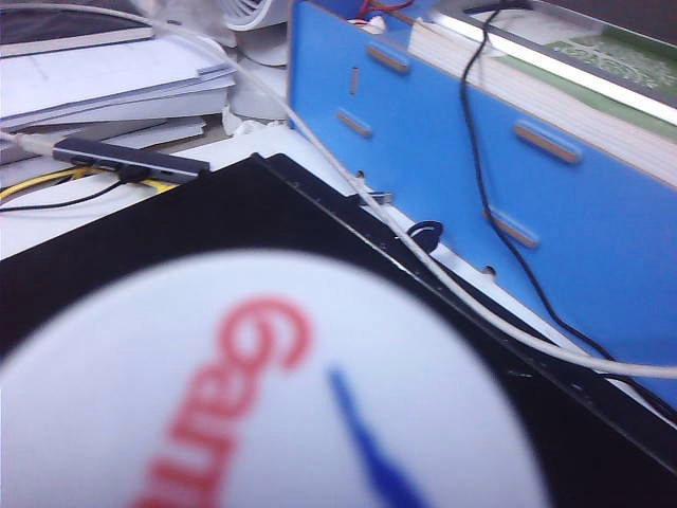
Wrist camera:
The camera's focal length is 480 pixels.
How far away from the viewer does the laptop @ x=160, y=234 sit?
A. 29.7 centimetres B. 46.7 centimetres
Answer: A
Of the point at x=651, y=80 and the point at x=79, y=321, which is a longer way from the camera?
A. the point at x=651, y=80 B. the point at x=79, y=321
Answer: A
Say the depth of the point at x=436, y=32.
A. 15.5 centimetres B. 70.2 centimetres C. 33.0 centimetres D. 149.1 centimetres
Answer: C
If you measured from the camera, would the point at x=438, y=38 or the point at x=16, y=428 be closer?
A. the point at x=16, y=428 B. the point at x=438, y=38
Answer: A
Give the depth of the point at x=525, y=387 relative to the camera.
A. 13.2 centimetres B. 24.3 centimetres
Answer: B
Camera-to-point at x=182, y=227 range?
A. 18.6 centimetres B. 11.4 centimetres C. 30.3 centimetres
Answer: C
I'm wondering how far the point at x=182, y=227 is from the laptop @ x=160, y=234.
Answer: 1.4 centimetres
